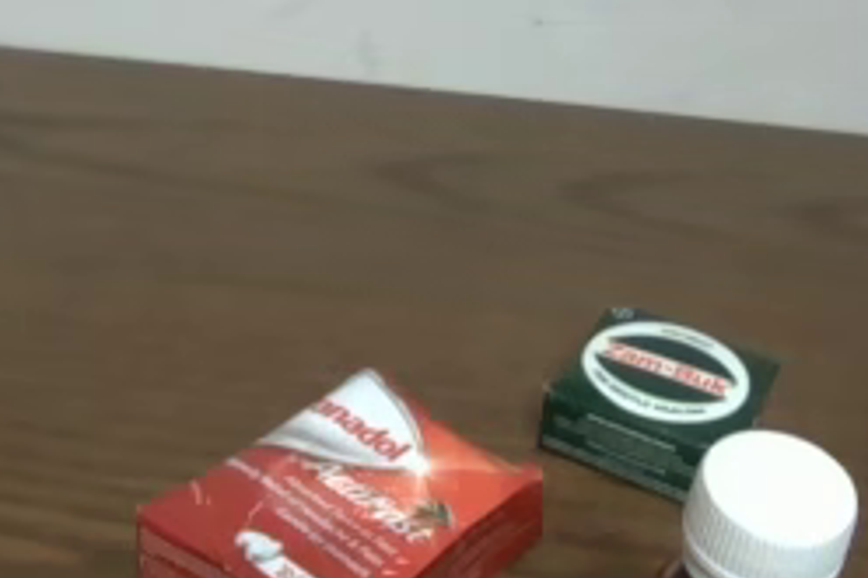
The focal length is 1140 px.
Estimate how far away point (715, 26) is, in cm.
59.7
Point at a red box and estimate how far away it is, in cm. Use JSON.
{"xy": [320, 551], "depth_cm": 28.1}
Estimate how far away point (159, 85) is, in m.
0.59
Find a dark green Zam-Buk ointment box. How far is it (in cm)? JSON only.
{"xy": [663, 387], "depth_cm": 37.2}
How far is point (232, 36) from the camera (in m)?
0.60
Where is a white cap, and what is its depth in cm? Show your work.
Location: (771, 506)
Edges: (692, 499), (845, 550)
Size in the image = √((845 - 692)² + (550 - 499)²) = 161 px
Physical size ≈ 2.8 cm
Depth = focal length × physical size / size in the image = 1140 × 2.8 / 161 = 19.8 cm
